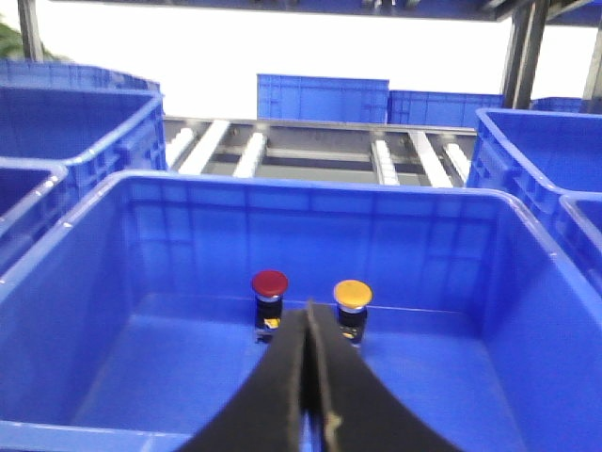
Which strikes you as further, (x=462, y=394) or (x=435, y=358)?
(x=435, y=358)

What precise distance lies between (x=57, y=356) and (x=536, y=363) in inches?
15.88

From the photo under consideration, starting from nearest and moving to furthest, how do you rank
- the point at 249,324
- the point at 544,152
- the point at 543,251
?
the point at 543,251 → the point at 249,324 → the point at 544,152

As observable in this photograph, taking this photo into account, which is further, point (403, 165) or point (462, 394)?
point (403, 165)

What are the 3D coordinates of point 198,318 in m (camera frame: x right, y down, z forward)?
(-0.116, 0.121, 0.542)

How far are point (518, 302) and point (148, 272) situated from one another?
404 millimetres

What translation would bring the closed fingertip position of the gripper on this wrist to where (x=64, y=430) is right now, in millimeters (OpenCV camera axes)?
(-119, 75, 116)

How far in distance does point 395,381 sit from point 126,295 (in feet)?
1.01

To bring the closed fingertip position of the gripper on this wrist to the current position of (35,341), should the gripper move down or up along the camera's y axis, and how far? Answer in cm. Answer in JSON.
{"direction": "down", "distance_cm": 6.4}

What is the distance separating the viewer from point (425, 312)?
1.837 feet

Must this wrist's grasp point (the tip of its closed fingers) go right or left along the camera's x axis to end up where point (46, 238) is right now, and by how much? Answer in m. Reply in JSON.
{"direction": "left", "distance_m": 0.212}

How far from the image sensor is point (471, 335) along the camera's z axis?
0.53 meters

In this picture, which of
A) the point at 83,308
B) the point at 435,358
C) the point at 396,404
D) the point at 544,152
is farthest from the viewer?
the point at 544,152

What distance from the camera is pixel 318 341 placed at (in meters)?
0.09

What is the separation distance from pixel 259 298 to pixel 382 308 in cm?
16.7

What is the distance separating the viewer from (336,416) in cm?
6.9

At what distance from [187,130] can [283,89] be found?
47.9cm

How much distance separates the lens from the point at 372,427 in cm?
6.6

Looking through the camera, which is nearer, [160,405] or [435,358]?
[160,405]

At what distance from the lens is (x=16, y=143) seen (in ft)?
2.81

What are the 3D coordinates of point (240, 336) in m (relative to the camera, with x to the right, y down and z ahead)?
(-0.065, 0.137, 0.524)

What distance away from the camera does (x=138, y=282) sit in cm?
54.8

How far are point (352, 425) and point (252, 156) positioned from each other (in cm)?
98.1

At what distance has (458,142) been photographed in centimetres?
113.4

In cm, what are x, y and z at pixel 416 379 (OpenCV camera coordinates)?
(12.1, 16.7, 47.6)

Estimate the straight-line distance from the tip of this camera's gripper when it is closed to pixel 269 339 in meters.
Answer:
0.41

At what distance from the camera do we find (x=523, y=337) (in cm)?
42.5
